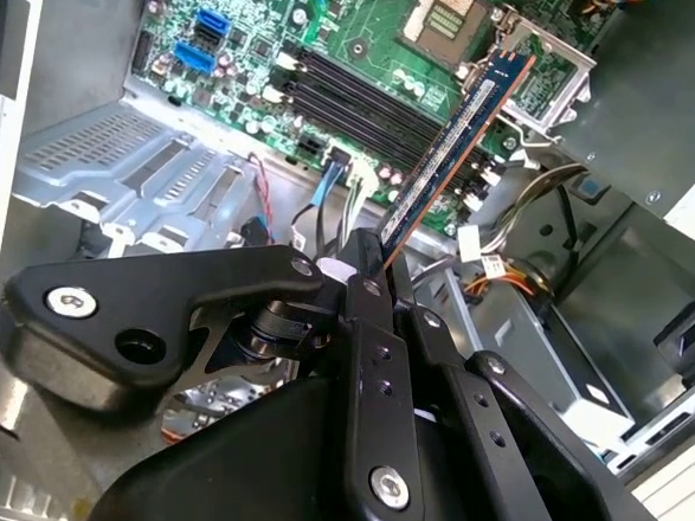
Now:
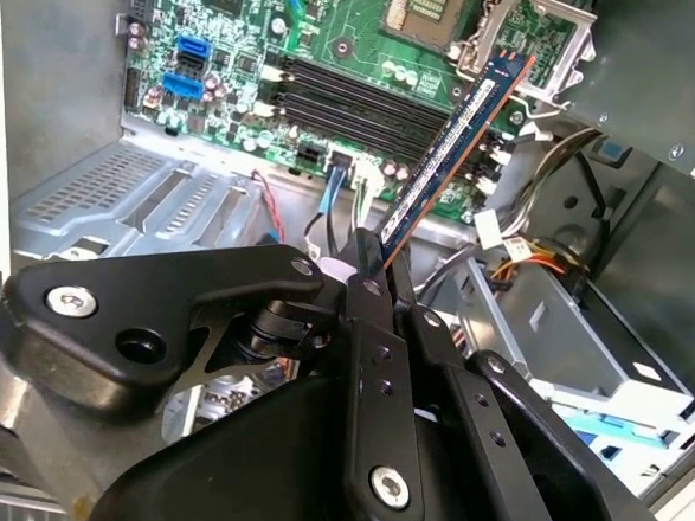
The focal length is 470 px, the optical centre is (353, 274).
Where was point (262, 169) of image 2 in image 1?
[259, 153]
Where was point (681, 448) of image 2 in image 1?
[617, 467]
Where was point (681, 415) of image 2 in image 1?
[622, 437]
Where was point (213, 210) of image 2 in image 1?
[210, 185]
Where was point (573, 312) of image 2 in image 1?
[537, 331]
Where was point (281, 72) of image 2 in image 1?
[295, 62]
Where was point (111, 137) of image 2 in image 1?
[112, 97]
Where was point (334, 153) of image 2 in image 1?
[334, 148]
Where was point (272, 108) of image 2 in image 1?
[281, 95]
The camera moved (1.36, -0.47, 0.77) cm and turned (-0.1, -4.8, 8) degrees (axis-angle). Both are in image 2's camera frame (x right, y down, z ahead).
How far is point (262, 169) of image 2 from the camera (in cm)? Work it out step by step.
In image 1: (259, 153)
Lens distortion: small
With the camera's turn undone = (259, 153) rotated by (0.1, 4.8, -8) degrees = (284, 165)
Disparity in x = 284 - 262 = 22 px
Pixels from centre = 284 - 353 = -69 px
Depth = (focal length * move right - pixels from centre * move ahead) / disparity = (470 * 1.36 - (-69) * 0.77) / 22 = (639.2 - (-53.13)) / 22 = 692.33 / 22 = 31.5 cm
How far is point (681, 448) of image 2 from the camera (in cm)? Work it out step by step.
In image 1: (617, 467)
Lens distortion: small
With the camera's turn undone = (617, 467) rotated by (0.1, 4.8, -8) degrees = (697, 433)
Disparity in x = 697 - 681 = 16 px
Pixels from centre = 697 - 353 = 344 px
Depth = (focal length * move right - pixels from centre * move ahead) / disparity = (470 * 1.36 - 344 * 0.77) / 16 = (639.2 - 264.88) / 16 = 374.32 / 16 = 23.4 cm
